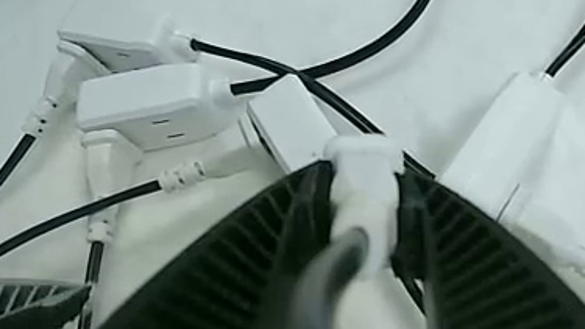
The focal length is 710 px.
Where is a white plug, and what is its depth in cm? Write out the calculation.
Position in the image: (167, 105)
Endpoints: (77, 122), (232, 94)
Size in pixels = √((232 - 77)² + (122 - 94)²) = 158 px
Physical size ≈ 5.3 cm
Depth = focal length × physical size / size in pixels = 710 × 5.3 / 158 = 23.8 cm
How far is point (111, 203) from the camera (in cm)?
24.6
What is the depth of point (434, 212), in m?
0.124
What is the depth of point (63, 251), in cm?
26.1
